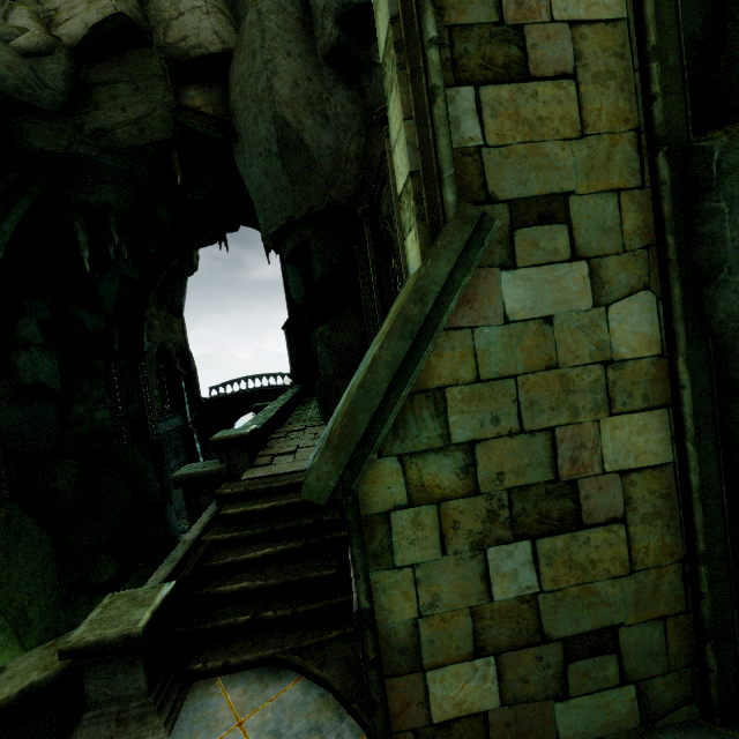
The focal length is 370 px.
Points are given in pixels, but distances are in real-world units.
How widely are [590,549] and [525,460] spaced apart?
34.3 inches

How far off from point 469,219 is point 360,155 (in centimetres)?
1092

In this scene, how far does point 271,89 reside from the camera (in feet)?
34.6

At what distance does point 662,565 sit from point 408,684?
214 centimetres

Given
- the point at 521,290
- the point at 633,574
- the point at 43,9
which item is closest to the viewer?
the point at 521,290

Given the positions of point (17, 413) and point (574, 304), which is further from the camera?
point (17, 413)

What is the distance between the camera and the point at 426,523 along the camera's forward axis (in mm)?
2672

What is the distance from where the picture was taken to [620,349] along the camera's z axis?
2.77 meters

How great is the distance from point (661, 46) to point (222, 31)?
14241 millimetres

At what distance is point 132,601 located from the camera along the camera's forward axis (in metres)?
4.82

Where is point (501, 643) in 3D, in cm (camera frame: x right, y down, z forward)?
(99, 205, 276)

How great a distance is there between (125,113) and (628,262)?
15.7 m

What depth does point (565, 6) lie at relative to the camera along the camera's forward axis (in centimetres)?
263

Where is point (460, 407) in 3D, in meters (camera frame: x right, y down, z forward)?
(0.65, 0.27, 2.66)

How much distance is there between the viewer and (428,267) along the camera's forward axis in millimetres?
2518

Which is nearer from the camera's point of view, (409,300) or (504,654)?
(409,300)

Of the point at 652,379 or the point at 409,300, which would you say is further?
the point at 652,379

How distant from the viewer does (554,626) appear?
2799 millimetres

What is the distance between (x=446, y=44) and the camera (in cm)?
256

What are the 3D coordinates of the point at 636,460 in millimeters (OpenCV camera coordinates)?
(2035, 690, 2812)

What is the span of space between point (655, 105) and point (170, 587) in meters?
7.19

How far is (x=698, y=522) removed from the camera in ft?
9.09

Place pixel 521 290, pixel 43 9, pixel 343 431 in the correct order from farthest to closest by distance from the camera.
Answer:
pixel 43 9, pixel 521 290, pixel 343 431
